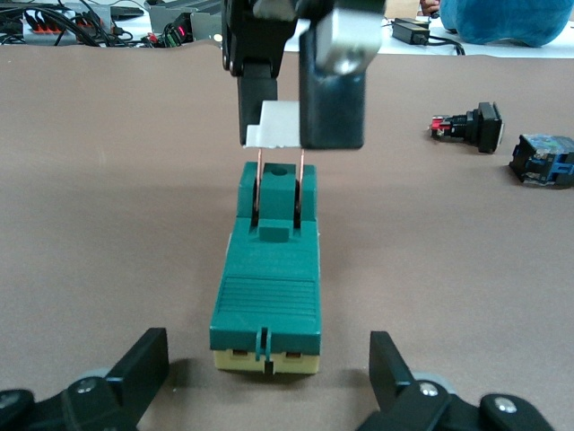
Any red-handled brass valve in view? Nope
